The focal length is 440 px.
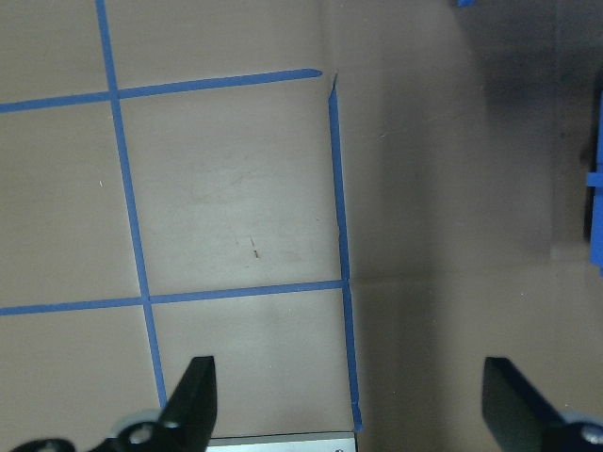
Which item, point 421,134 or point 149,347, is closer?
point 421,134

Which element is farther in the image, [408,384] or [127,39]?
[408,384]

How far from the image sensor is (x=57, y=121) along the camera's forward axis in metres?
0.49

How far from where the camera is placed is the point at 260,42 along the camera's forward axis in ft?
1.52

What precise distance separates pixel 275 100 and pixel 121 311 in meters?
0.31

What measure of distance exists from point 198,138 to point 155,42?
4.33 inches

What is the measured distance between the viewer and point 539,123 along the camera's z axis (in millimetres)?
465

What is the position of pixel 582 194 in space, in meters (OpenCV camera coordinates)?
(0.303, -0.035, 0.476)

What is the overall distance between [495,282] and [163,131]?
16.18 inches

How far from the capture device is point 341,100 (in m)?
0.47

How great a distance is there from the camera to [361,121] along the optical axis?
0.47m

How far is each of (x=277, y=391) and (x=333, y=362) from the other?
0.257 feet

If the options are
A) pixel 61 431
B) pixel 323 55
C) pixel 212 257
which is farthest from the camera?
pixel 61 431

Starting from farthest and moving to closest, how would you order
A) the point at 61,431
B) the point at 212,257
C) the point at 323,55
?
the point at 61,431 → the point at 212,257 → the point at 323,55

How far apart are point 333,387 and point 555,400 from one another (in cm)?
26.5

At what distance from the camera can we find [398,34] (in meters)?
0.46

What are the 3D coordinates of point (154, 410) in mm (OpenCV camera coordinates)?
(-188, 228, 540)

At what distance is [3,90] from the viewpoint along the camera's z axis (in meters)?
0.48

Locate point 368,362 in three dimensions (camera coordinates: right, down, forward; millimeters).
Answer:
(76, 162, 521)

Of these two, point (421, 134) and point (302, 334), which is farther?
point (302, 334)

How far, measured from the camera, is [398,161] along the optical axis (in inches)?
18.87

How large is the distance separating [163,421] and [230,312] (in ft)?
1.37

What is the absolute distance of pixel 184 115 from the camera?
1.579 ft
